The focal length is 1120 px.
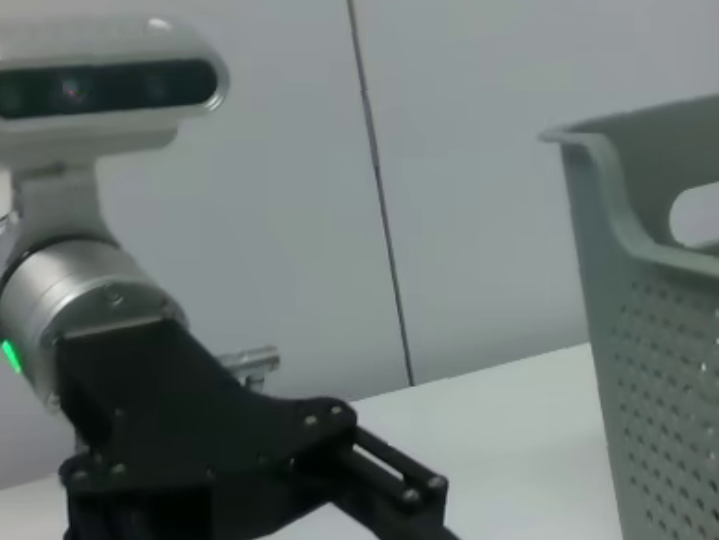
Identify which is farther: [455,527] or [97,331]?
[455,527]

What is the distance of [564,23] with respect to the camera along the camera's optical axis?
2.665ft

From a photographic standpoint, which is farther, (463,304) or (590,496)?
(463,304)

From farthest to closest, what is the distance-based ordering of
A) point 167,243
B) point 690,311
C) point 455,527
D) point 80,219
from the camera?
point 167,243
point 455,527
point 80,219
point 690,311

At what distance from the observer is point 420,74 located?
79.4cm

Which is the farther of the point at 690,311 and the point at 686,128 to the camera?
the point at 686,128

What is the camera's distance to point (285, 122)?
775mm

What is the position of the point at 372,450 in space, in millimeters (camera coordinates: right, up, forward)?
(4, -61, 374)

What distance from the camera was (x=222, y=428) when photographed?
36.2cm

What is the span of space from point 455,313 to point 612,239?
1.497ft

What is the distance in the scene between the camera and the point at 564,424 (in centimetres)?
66.4

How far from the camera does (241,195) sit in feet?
2.547

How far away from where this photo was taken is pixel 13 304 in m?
0.415

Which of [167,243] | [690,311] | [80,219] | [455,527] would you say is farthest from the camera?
[167,243]

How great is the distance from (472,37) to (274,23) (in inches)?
5.58

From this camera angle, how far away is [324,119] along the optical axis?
2.566ft

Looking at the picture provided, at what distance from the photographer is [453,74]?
0.800 metres

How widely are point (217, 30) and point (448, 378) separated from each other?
0.992 feet

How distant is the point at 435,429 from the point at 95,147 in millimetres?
339

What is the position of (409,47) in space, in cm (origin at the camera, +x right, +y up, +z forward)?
(3.5, 15.6, 78.8)

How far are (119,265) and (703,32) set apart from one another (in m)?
0.564

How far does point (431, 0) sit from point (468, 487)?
14.11 inches

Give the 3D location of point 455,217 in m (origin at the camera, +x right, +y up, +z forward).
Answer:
(0.070, 0.038, 0.819)
